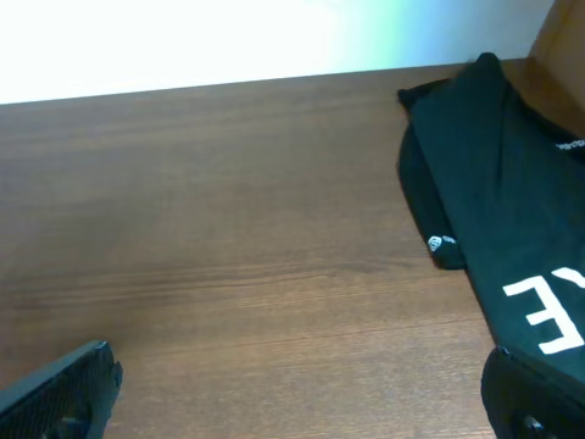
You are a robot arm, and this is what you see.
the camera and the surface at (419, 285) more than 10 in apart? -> Yes
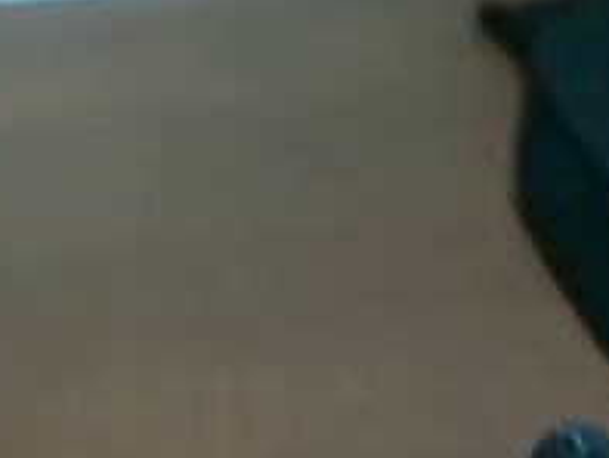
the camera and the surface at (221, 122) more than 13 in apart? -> Yes
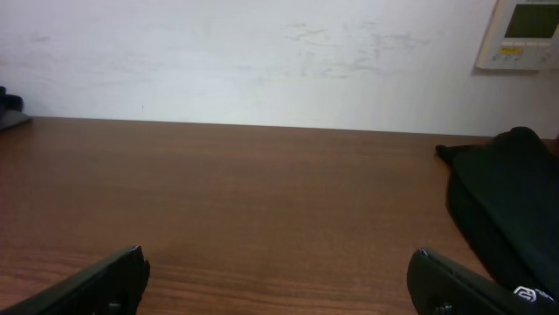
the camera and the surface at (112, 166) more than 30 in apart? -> No
